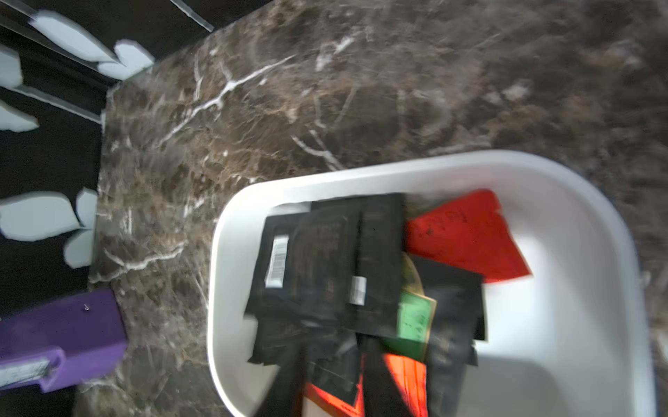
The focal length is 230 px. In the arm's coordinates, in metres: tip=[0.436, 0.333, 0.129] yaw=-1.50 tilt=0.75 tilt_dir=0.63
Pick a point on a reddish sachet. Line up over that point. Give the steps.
Reddish sachet: pixel (460, 235)
Where the gripper would land: (367, 319)
Gap right in the picture: about 0.051 m
Gap up in the picture: about 0.046 m
Picture right, in the arm's axes = (cos(yaw), sin(yaw)) = (cos(-1.50), sin(-1.50)) = (0.071, -0.997)
Picture up, in the arm's axes = (-sin(yaw), cos(yaw)) = (0.997, 0.071)
Move = gap right * picture right + gap up * picture up = 0.051 * (0.071, -0.997) + 0.046 * (0.997, 0.071) = (0.049, -0.048) m
Target = tip + move = (0.436, 0.333) + (0.049, -0.048) = (0.485, 0.285) m
Distance to move = sqrt(0.049^2 + (-0.048)^2) = 0.069 m
Lined up before moving (within 0.02 m)? 0.069 >= 0.02, so no
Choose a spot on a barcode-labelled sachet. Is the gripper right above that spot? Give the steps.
Barcode-labelled sachet: pixel (279, 248)
Where the gripper would land: (367, 319)
Gap right in the picture: about -0.073 m
Gap up in the picture: about 0.038 m
Picture right, in the arm's axes = (cos(yaw), sin(yaw)) = (cos(-1.50), sin(-1.50)) = (0.071, -0.997)
Picture up, in the arm's axes = (-sin(yaw), cos(yaw)) = (0.997, 0.071)
Move = gap right * picture right + gap up * picture up = -0.073 * (0.071, -0.997) + 0.038 * (0.997, 0.071) = (0.033, 0.075) m
Target = tip + move = (0.436, 0.333) + (0.033, 0.075) = (0.469, 0.408) m
Distance to move = sqrt(0.033^2 + 0.075^2) = 0.082 m
Lined up (within 0.02 m)? 0.082 >= 0.02, so no
